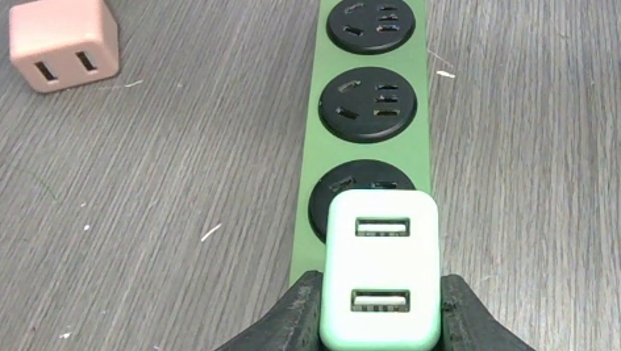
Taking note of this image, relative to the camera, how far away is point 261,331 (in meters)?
0.103

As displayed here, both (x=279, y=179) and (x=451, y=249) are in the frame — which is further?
(x=279, y=179)

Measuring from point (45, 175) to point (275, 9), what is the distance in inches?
5.25

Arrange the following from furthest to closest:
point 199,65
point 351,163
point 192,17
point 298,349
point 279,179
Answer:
point 192,17
point 199,65
point 279,179
point 351,163
point 298,349

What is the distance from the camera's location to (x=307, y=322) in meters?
0.115

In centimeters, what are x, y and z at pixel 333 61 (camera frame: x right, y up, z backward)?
(1.0, 4.5, -23.0)

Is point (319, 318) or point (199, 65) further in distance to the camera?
point (199, 65)

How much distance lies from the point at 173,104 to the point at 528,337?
18.3 centimetres

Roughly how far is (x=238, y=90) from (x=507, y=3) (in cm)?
13.8

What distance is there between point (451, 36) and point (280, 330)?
207mm

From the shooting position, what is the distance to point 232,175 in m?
0.241

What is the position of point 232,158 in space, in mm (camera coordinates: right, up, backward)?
(-32, 7, -246)

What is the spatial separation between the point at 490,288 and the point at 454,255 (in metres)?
0.018

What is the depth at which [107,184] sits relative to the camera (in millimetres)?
248

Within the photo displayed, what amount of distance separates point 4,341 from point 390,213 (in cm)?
15.9

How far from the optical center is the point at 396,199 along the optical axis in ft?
0.429

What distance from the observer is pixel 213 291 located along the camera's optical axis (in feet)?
0.691

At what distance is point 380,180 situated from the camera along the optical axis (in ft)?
0.623

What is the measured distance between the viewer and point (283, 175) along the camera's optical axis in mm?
237

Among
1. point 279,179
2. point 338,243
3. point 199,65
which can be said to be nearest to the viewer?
point 338,243

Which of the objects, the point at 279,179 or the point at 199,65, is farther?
the point at 199,65

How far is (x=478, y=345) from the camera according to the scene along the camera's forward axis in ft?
0.298

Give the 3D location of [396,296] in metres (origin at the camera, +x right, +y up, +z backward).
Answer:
(0.018, -0.026, -0.118)
